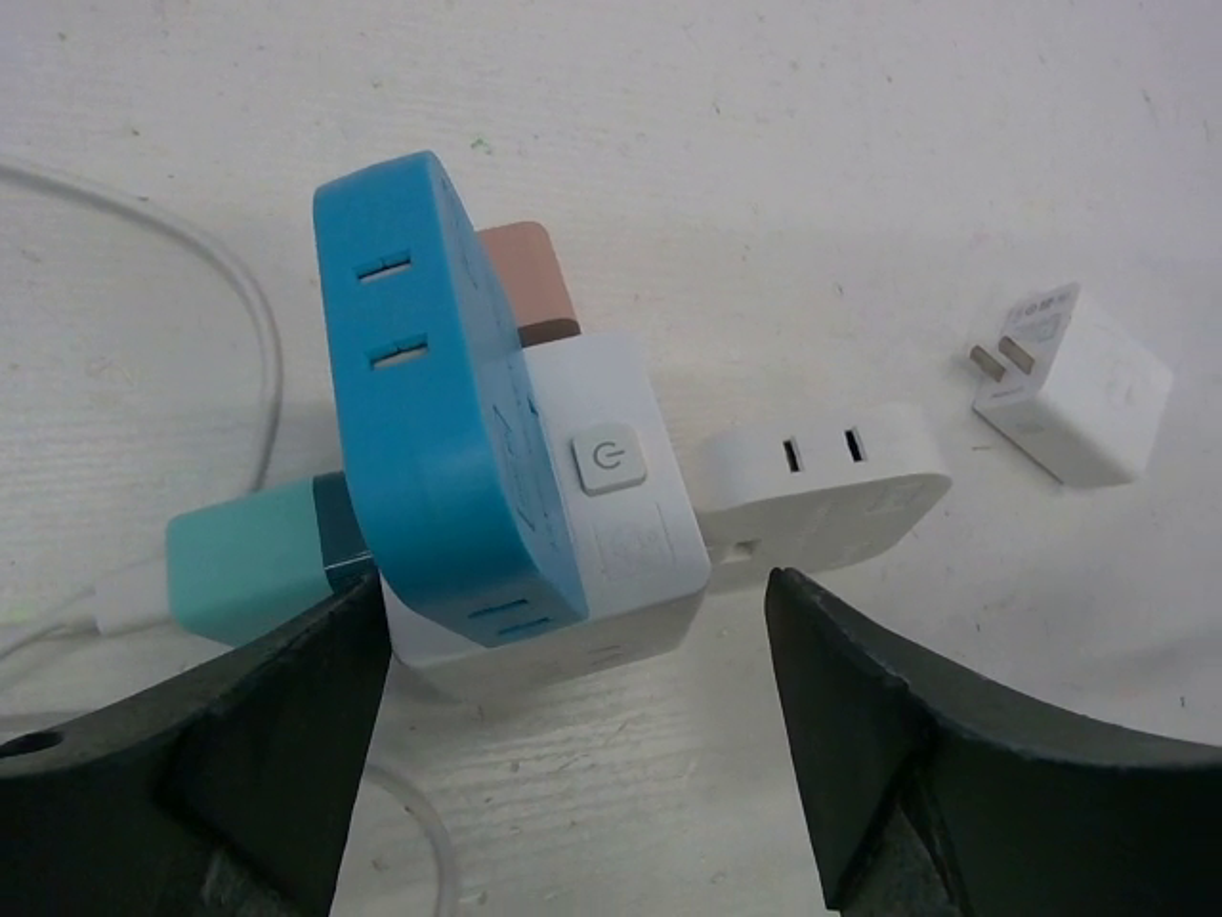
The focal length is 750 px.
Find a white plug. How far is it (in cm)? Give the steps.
Pixel: (1075, 392)
Edge pixels: (1005, 328), (1148, 458)
Size in pixels = √((1148 − 1005)² + (458 − 328)²) = 193 px
Actual size ≈ 6.8 cm
Depth = focal length × actual size ÷ size in pixels = 750 × 6.8 ÷ 193 = 26.4 cm
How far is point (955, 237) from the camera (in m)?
0.29
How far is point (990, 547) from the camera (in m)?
0.28
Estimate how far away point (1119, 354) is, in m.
0.27
